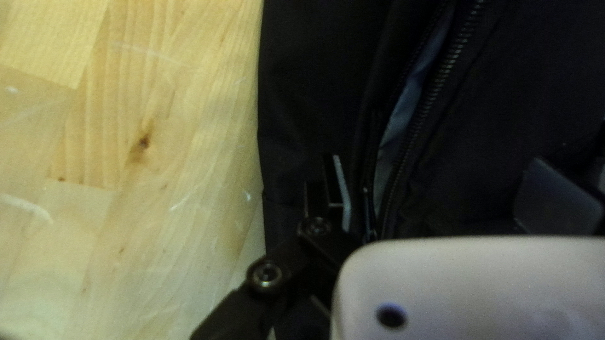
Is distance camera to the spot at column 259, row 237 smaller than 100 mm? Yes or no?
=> No
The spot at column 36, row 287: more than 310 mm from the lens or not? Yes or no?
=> No
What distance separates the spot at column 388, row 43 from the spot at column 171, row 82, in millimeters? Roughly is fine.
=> 111 mm
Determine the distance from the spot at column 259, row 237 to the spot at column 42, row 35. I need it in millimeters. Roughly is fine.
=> 155 mm
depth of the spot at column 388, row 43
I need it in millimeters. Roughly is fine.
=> 168 mm
